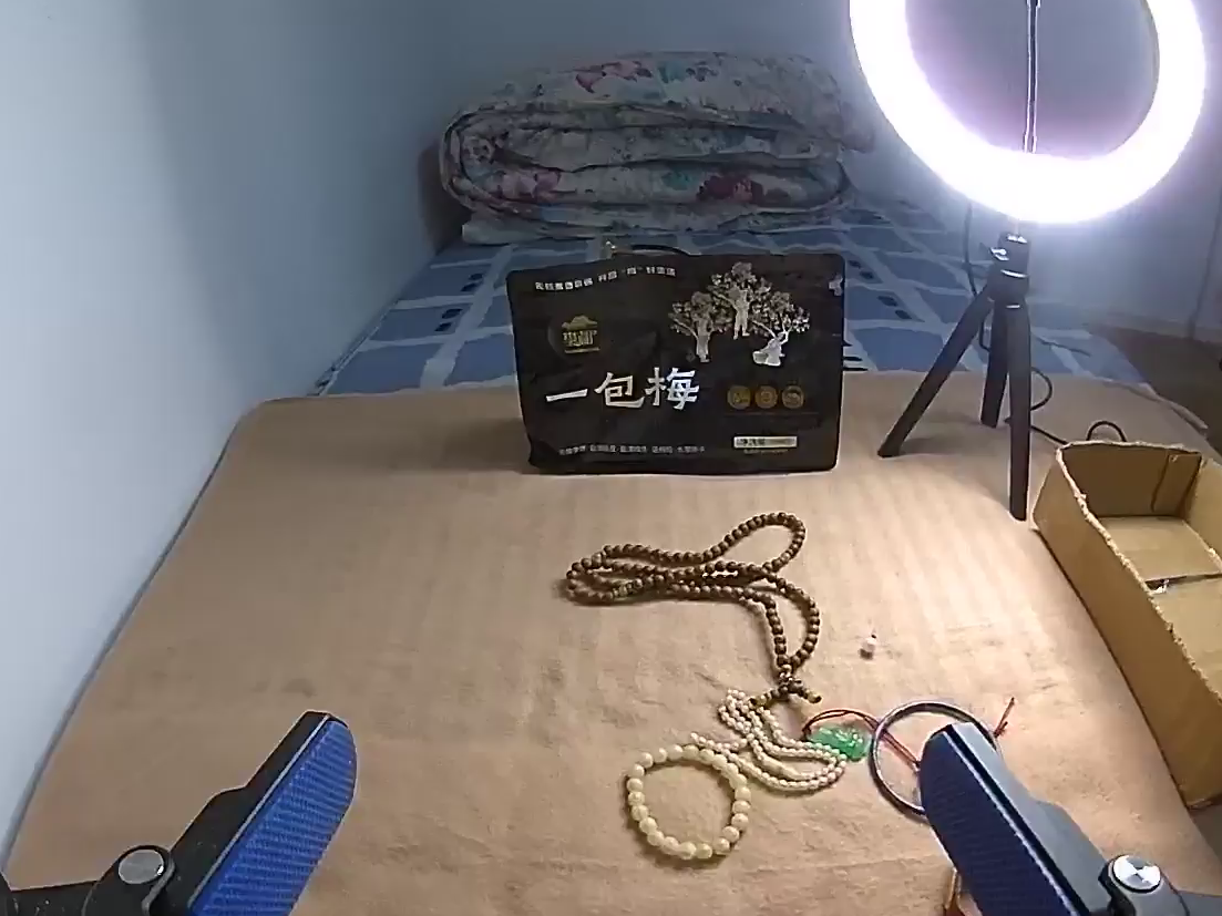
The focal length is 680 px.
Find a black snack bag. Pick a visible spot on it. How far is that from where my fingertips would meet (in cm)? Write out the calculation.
Where the fingertips would meet: at (628, 707), depth ≈ 13.1 cm
Black snack bag: at (677, 362), depth ≈ 47.8 cm
Ahead = object depth − fingertip depth = 47.8 − 13.1 = 34.7 cm
Right of the fingertips ≈ 3.4 cm
Down from the fingertips ≈ -15.4 cm
Straight-line distance = √(ahead² + right² + down²) = √(34.7² + 3.4² + (-15.4)²) = 38.1 cm
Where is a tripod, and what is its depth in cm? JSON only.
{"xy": [1027, 41], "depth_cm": 29.5}
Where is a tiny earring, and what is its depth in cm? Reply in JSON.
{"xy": [869, 648], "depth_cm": 35.9}
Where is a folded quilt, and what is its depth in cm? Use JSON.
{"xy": [653, 151], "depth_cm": 101.4}
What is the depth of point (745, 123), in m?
0.971
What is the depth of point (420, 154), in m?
1.000
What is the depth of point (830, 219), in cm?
116.9
